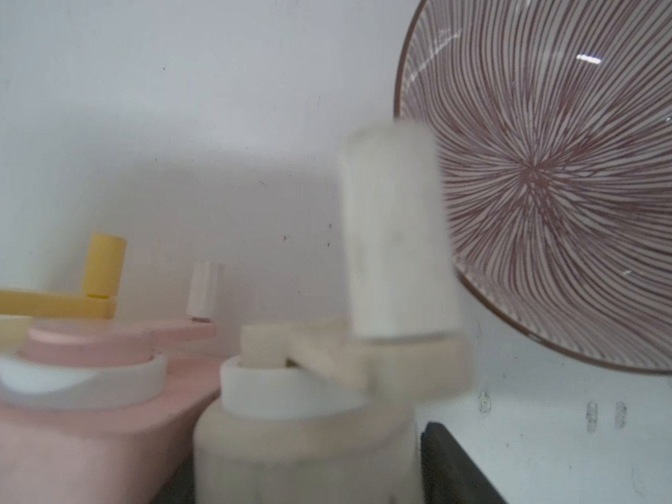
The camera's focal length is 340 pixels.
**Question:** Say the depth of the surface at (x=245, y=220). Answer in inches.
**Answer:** 5.6 in.

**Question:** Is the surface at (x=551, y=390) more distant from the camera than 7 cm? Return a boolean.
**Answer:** True

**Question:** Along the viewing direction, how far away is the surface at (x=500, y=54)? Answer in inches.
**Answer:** 5.5 in.

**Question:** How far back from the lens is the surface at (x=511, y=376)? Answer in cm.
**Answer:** 14.2 cm.

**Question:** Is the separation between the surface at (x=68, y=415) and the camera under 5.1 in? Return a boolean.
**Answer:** True

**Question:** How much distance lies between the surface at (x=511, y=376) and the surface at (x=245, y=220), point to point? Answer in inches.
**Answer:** 4.7 in.

